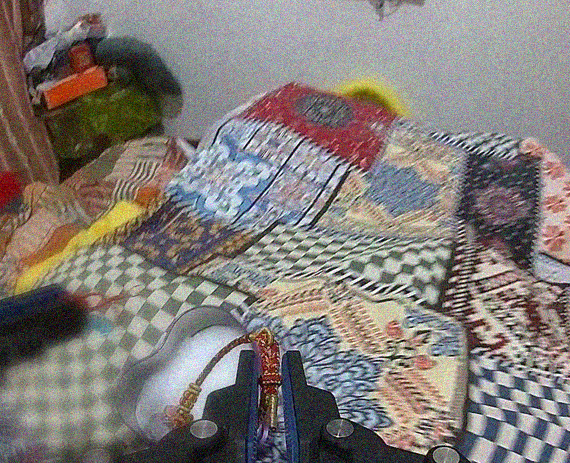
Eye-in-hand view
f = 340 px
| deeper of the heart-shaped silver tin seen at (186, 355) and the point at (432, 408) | the heart-shaped silver tin seen at (186, 355) |
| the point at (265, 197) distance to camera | 46.3 cm |
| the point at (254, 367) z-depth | 10.3 cm |
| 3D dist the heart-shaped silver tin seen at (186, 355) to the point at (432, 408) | 16.4 cm |
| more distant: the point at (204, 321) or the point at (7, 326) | the point at (204, 321) |
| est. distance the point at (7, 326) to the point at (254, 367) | 9.5 cm |
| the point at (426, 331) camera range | 23.0 cm |
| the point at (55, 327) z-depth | 10.9 cm |
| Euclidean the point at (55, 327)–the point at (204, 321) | 12.5 cm |
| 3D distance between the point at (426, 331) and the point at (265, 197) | 29.3 cm |
